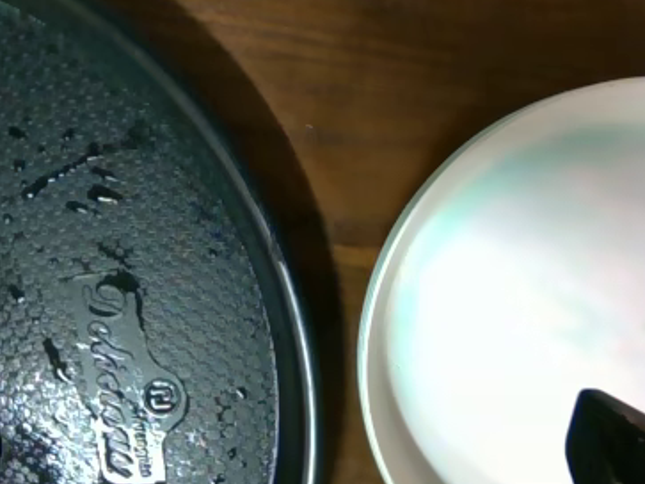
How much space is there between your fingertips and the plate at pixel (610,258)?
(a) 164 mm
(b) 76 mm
(a) 164 mm
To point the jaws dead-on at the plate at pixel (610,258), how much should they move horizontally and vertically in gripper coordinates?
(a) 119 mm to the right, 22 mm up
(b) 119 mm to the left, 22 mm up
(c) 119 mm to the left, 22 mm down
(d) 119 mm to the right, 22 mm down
(d) 119 mm to the right, 22 mm down
